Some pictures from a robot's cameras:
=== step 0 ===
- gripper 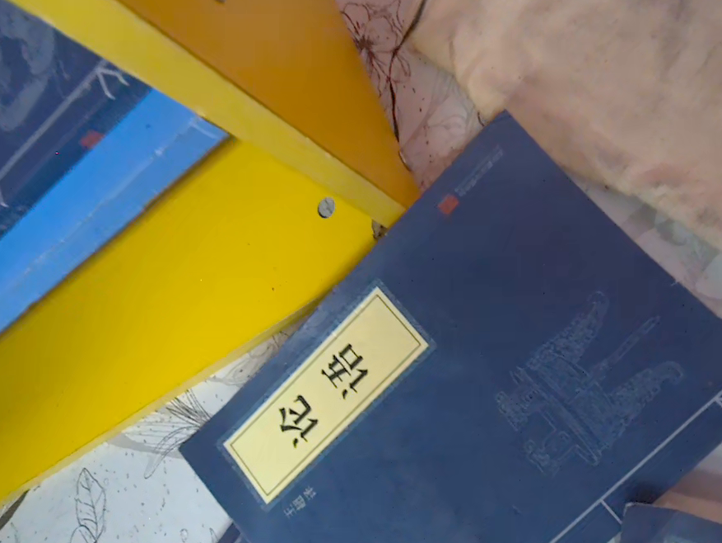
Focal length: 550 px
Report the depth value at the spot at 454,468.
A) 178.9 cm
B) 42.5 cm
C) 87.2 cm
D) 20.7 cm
D)
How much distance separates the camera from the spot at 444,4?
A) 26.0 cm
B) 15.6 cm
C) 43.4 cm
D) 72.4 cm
A)
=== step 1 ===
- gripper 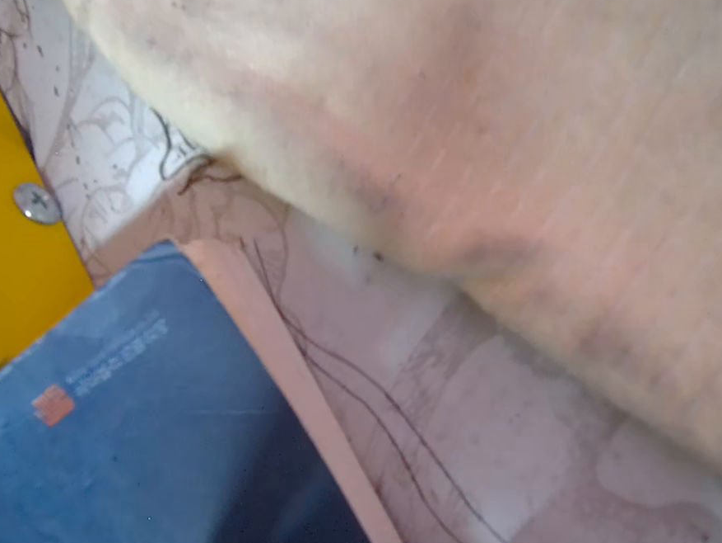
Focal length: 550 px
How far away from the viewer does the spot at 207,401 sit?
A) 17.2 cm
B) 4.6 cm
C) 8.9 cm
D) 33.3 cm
C)
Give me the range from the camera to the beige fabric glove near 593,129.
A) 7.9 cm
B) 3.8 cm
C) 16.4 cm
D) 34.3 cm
A)
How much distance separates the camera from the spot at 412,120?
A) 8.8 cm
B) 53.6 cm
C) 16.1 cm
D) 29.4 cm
A)
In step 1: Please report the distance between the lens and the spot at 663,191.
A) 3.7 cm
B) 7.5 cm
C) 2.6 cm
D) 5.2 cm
B)
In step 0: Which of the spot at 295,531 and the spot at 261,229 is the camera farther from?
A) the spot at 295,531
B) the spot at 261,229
B)
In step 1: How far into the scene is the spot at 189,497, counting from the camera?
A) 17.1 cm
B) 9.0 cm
B)
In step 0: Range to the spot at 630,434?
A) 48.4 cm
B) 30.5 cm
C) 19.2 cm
C)
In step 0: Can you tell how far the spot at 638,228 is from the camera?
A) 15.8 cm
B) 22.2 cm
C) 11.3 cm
B)
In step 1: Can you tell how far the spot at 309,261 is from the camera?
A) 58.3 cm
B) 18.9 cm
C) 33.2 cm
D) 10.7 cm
D)
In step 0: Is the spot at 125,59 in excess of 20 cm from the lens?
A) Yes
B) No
B)
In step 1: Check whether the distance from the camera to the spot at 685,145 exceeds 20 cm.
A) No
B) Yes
A)
